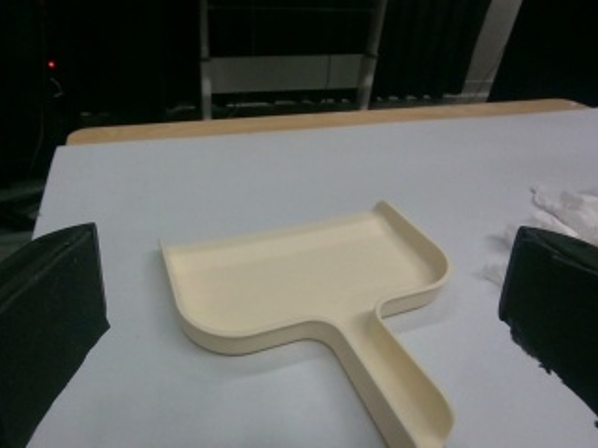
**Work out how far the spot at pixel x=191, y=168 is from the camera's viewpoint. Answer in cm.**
Its depth is about 37.6 cm.

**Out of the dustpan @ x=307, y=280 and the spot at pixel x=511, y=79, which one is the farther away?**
The spot at pixel x=511, y=79, it's more distant.

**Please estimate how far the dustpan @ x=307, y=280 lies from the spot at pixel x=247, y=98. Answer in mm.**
Around 2078 mm.

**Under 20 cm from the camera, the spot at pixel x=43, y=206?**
nope

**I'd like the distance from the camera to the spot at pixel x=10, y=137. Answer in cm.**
Estimated at 118.6 cm.

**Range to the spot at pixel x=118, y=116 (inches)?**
It's about 70.8 in away.

